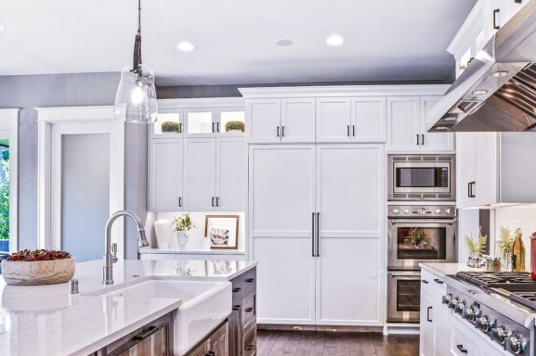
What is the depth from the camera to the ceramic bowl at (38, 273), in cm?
205.5
